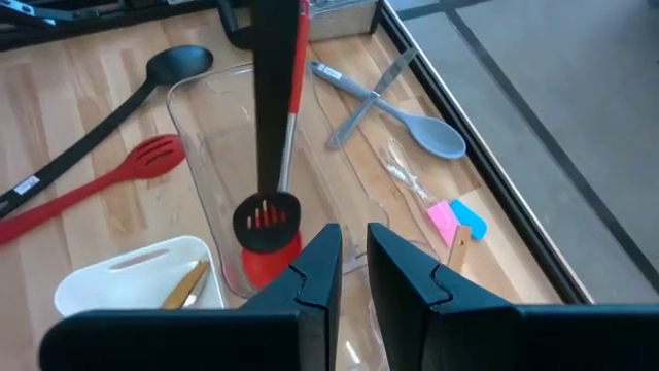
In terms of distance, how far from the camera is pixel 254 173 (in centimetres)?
45.2

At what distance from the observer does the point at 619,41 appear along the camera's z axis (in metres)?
2.002

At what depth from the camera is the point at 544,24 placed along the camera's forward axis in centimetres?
197.8

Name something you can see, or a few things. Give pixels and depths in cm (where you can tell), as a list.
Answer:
- grey spoon (413, 122): 49.8 cm
- red utensil (270, 261)
- black slotted ladle (270, 103)

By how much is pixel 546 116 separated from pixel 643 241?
2.290 ft

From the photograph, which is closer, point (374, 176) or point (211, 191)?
point (211, 191)

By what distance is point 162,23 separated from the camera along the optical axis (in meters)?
0.530

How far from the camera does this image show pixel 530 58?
184.7cm

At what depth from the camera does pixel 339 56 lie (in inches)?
21.71

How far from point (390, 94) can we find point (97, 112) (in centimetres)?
42.5

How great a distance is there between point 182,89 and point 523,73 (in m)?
1.870

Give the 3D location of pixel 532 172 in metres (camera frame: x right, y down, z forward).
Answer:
(0.945, -0.048, 1.541)

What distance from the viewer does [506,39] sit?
1875mm

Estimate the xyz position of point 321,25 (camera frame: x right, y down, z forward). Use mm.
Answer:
(-10, -249, 530)

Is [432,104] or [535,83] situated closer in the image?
[432,104]

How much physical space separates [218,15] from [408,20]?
153.5 centimetres

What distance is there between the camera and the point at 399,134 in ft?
1.660

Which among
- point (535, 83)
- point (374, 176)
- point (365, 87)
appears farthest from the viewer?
point (535, 83)
